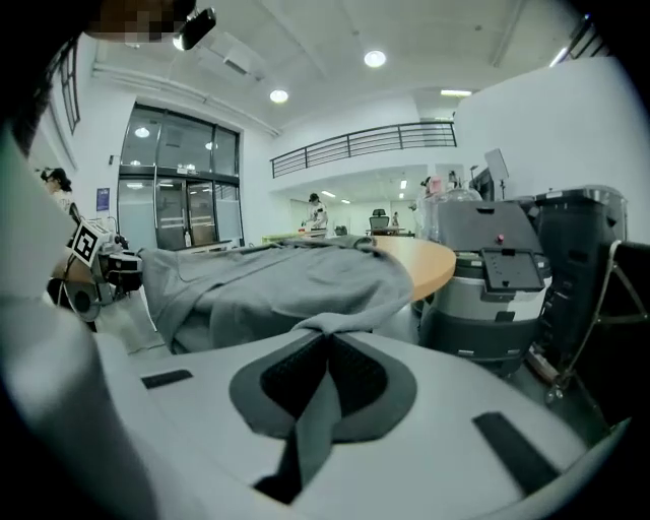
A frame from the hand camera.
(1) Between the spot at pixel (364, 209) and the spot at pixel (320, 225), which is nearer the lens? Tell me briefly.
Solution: The spot at pixel (320, 225), by the look of it.
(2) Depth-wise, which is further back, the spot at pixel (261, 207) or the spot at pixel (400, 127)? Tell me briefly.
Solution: The spot at pixel (261, 207).
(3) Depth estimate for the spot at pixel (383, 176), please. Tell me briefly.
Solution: Approximately 436 cm.
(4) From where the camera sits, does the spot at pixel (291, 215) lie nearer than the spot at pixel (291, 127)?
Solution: No.
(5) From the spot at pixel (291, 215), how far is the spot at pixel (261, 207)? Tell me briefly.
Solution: Just about 176 cm.
